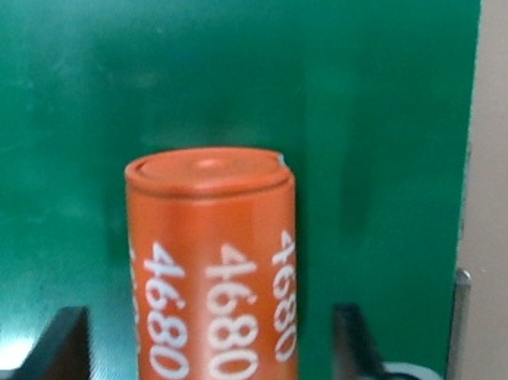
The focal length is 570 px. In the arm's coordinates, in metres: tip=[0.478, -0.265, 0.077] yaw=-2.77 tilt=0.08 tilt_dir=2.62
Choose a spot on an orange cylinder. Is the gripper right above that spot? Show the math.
Orange cylinder: at (210, 301)
Where the gripper would land: (212, 329)
Error right in the picture ~ 0.001 m
Error up in the picture ~ 0.021 m
Picture right, in the arm's axes = (cos(yaw), sin(yaw)) = (cos(-2.77), sin(-2.77)) = (-0.932, -0.363)
Picture up, in the arm's axes = (-sin(yaw), cos(yaw)) = (0.363, -0.932)
Move = error right * picture right + error up * picture up = 0.001 * (-0.932, -0.363) + 0.021 * (0.363, -0.932) = (0.007, -0.020) m
Target = tip + move = (0.478, -0.265) + (0.007, -0.020) = (0.485, -0.285) m
Distance to move = sqrt(0.007**2 + (-0.020)**2) = 0.021 m
Lined up (within 0.02 m)? 0.021 >= 0.02, so no
